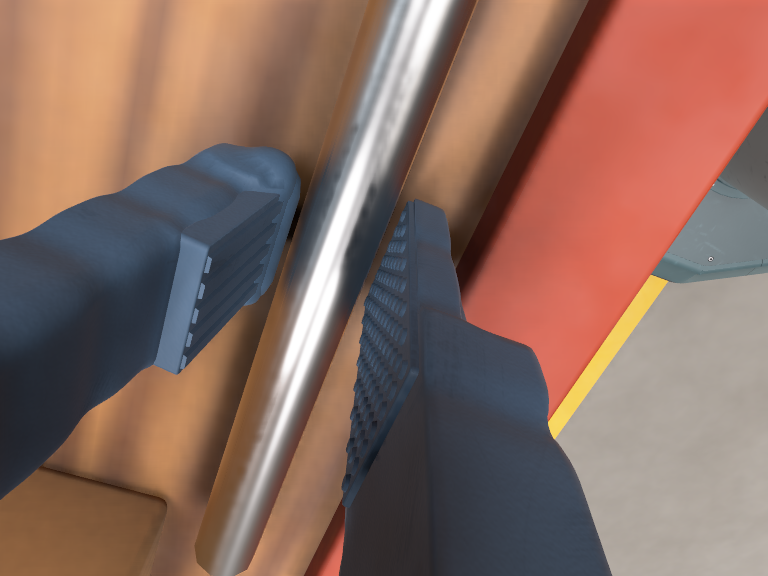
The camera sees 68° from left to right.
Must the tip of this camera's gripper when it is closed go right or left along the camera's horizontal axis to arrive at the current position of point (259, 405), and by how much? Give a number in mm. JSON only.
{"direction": "left", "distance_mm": 32}

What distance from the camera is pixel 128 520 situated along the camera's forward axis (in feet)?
0.606

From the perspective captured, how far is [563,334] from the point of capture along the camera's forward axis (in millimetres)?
142

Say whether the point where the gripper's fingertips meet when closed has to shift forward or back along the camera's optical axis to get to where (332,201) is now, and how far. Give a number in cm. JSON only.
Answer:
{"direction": "back", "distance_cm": 2.4}

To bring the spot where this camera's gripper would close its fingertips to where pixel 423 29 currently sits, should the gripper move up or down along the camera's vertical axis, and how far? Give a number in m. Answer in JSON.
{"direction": "up", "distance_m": 0.038}

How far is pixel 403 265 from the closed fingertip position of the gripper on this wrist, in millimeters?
35

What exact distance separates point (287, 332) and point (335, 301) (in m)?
0.015

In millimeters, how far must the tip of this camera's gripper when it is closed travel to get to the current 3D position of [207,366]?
66

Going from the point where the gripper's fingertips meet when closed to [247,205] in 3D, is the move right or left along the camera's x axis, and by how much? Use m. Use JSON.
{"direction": "left", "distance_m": 0.025}

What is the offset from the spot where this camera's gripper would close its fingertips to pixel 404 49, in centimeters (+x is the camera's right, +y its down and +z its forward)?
(0.4, -3.5, -3.9)

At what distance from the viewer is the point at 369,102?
0.110 meters

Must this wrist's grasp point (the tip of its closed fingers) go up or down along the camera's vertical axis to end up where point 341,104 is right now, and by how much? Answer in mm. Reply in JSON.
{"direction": "up", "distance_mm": 28}

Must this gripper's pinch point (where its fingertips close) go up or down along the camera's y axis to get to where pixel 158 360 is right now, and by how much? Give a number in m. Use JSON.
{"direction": "down", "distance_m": 0.022}

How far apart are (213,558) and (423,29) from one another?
0.532 ft

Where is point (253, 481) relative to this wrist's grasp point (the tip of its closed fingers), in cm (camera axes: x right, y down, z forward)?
(-3.6, 6.4, 1.6)

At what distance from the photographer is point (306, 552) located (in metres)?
0.211

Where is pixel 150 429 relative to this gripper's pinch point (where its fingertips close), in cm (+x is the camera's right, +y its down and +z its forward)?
(-7.5, 5.5, 3.8)

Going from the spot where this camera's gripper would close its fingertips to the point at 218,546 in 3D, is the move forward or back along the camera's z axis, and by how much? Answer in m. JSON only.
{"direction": "forward", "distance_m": 0.030}

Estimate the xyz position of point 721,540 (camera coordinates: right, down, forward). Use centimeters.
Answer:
(86.8, 65.0, 146.4)
